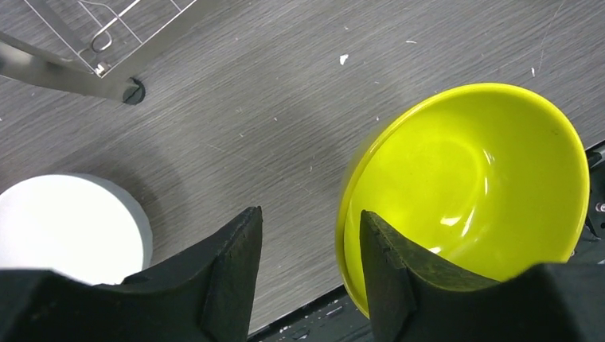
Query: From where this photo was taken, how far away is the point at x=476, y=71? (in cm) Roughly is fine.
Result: 32 cm
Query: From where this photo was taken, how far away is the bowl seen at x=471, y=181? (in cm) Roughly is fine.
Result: 18 cm
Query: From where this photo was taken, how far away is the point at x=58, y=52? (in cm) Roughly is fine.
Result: 30 cm
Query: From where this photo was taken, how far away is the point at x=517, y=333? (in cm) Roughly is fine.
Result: 4 cm
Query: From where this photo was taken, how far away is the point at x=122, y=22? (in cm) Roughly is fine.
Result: 30 cm
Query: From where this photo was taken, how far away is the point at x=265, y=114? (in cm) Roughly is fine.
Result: 32 cm
